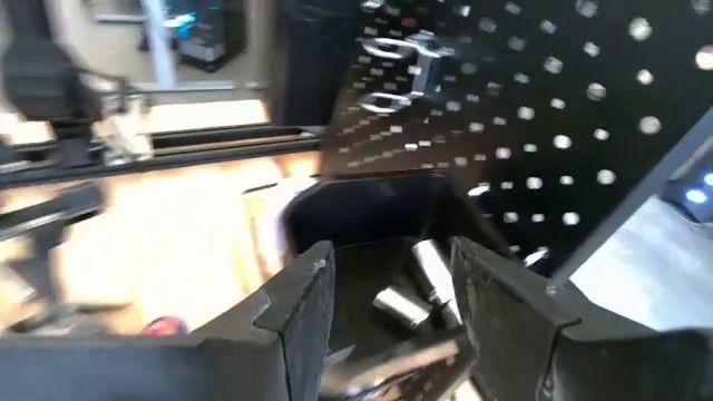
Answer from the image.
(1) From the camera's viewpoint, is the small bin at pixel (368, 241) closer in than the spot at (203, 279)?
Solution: Yes.
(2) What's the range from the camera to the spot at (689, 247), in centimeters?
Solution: Estimated at 177.0 cm.
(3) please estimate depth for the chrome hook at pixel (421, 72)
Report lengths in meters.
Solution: Roughly 0.241 m.
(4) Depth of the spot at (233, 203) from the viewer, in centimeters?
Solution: Roughly 51.5 cm from the viewpoint.
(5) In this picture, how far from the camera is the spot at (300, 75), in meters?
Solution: About 0.304 m from the camera.
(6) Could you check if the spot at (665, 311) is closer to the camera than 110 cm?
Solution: No.
